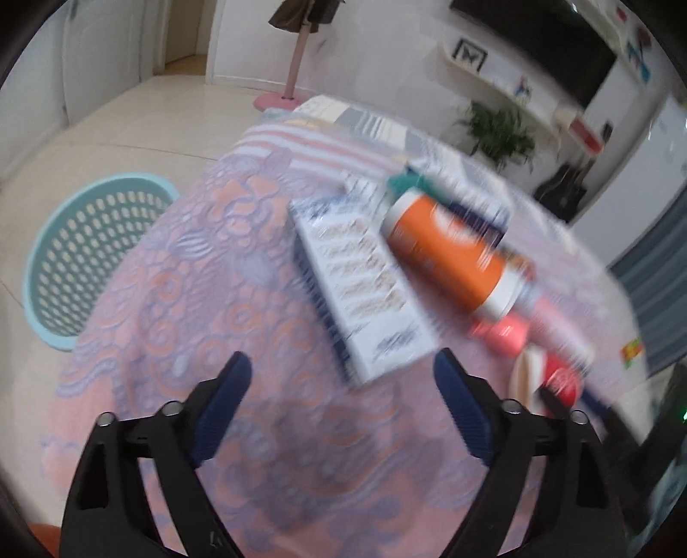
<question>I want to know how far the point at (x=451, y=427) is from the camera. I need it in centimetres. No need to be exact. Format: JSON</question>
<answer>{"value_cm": 16}</answer>
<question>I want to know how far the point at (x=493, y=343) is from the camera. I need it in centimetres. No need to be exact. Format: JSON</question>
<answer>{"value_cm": 20}</answer>
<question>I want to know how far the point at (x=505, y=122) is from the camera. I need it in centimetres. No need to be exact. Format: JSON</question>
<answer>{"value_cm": 106}</answer>
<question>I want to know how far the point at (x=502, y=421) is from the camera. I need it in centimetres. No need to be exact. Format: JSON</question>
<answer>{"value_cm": 6}</answer>
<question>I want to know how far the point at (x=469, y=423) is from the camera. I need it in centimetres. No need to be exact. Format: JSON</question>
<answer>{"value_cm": 7}</answer>
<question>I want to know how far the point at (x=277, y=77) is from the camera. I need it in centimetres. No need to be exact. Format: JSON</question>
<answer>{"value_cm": 125}</answer>
